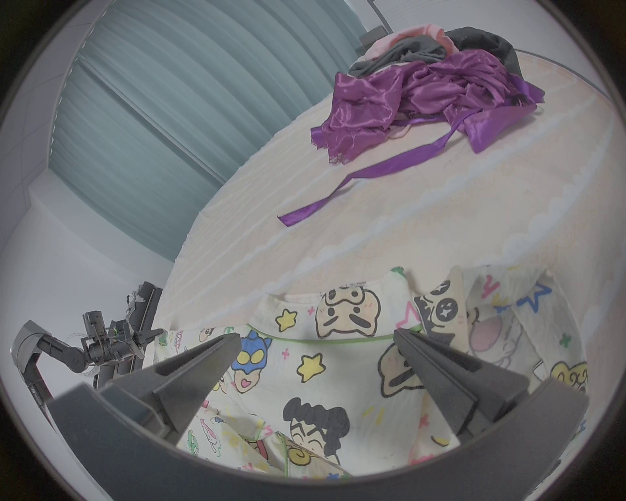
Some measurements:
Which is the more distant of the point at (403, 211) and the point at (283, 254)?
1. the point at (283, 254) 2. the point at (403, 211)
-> 1.
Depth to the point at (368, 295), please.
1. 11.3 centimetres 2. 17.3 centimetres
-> 1.
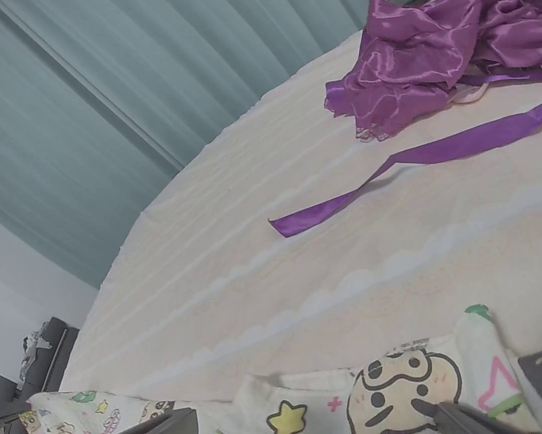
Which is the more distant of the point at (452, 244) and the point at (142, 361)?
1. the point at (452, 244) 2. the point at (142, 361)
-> 2.
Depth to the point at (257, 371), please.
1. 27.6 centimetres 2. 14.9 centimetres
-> 2.
